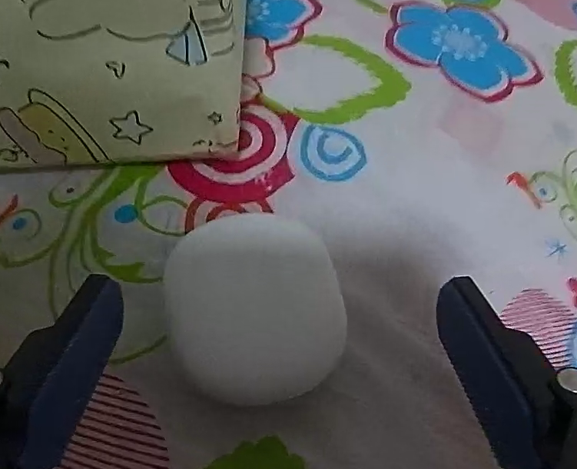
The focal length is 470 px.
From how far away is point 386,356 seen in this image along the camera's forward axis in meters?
0.13

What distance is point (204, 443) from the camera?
117 mm

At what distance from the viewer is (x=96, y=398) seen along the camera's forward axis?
0.12 meters

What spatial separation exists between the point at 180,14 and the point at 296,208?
0.07m

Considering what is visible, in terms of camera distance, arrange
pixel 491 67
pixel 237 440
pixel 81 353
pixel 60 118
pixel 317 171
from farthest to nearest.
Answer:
pixel 491 67, pixel 317 171, pixel 60 118, pixel 237 440, pixel 81 353

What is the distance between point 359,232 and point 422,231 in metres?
0.02

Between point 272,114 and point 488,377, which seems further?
point 272,114

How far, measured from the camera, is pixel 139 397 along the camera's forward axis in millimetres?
122

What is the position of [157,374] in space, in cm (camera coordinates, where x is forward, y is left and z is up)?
(12.7, 3.6, -4.0)

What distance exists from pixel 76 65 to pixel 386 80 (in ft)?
0.42

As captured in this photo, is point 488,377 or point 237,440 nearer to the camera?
point 488,377

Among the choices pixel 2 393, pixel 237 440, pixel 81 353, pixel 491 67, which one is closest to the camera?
pixel 2 393

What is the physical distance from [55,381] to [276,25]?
0.20m

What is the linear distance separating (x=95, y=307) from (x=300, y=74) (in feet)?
0.46

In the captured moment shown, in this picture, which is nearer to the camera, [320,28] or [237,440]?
[237,440]

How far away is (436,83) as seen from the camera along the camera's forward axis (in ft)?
0.64

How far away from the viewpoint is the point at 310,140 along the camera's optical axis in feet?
0.57

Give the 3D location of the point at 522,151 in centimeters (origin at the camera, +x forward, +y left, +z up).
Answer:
(17.3, -9.4, 3.1)

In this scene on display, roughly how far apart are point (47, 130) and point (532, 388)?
15.5cm

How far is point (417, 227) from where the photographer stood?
153mm

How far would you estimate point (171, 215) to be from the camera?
156mm

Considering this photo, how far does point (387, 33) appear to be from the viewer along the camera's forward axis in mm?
216

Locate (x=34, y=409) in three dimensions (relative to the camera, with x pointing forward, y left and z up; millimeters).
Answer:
(67, 41, -31)
